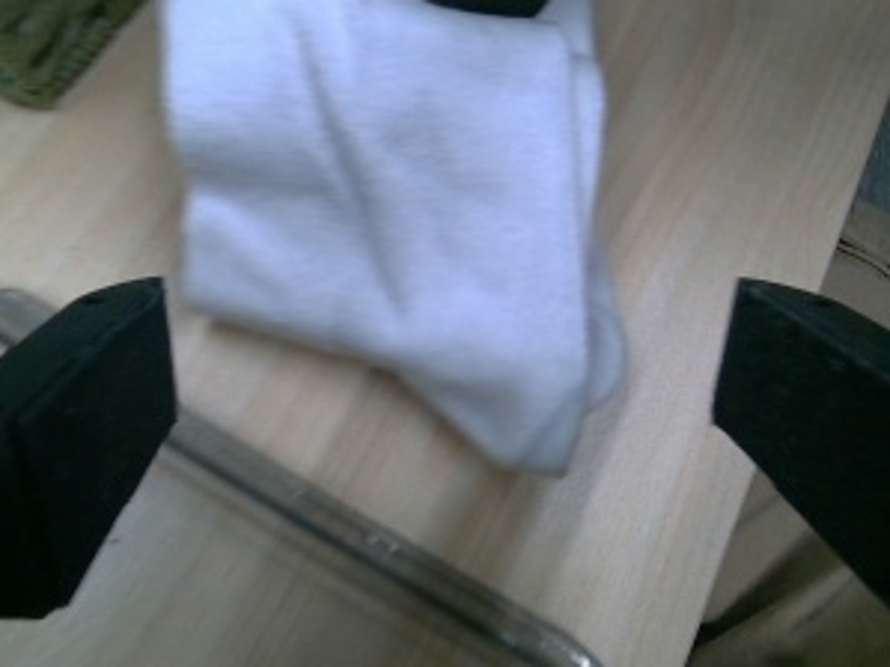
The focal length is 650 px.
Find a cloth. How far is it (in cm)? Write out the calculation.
Position in the image: (385, 120)
Edges: (187, 220), (591, 204)
Apparent size = √((591 - 187)² + (220 - 204)²) = 404 px
True size ≈ 8.3 cm
Depth = focal length × true size / apparent size = 650 × 8.3 / 404 = 13.4 cm
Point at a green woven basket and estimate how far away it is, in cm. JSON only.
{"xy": [13, 16], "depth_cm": 13.8}
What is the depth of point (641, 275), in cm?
16.0
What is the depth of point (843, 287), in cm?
20.2
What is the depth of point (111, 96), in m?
0.17
